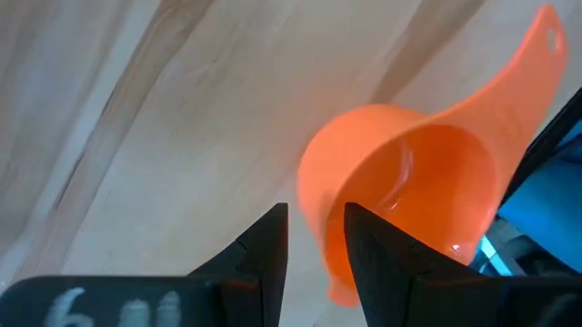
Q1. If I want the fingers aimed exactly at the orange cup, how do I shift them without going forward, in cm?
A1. right: 5.5 cm / up: 0.4 cm

